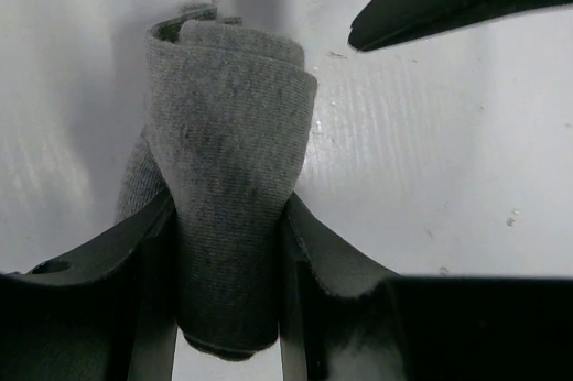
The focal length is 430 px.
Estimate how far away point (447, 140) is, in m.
0.180
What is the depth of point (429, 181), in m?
0.181
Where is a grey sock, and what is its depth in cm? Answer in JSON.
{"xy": [233, 91], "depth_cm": 11.0}
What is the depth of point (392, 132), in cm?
17.4
